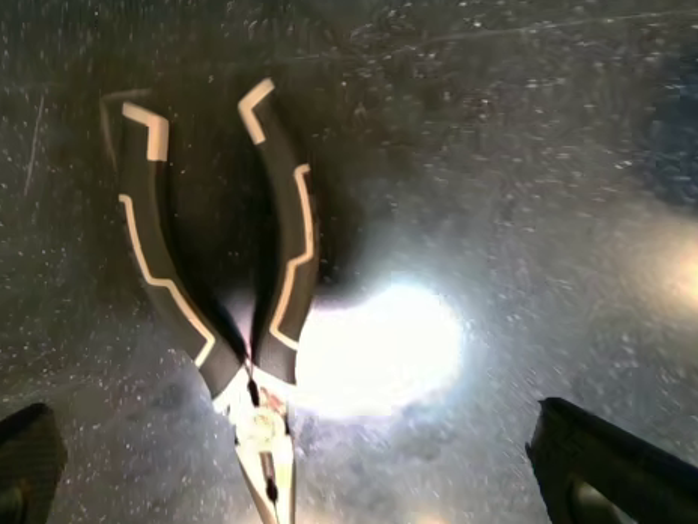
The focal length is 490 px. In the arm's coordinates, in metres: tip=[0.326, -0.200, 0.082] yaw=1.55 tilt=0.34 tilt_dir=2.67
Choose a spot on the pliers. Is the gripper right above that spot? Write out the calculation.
Pliers: pixel (158, 246)
Spot straight below the gripper: (269, 345)
Gap right in the image: about -0.033 m
Gap up in the image: about 0.030 m
Image right, in the arm's axes = (cos(yaw), sin(yaw)) = (cos(1.55), sin(1.55)) = (0.021, 1.000)
Image up, in the arm's axes = (-sin(yaw), cos(yaw)) = (-1.000, 0.021)
Move = gap right * image right + gap up * image up = -0.033 * (0.021, 1.000) + 0.030 * (-1.000, 0.021) = (-0.031, -0.032) m
Target = tip + move = (0.326, -0.200) + (-0.031, -0.032) = (0.295, -0.232) m
Distance to move = sqrt((-0.031)^2 + (-0.032)^2) = 0.045 m
Lined up (within 0.02 m)? 0.045 >= 0.02, so no
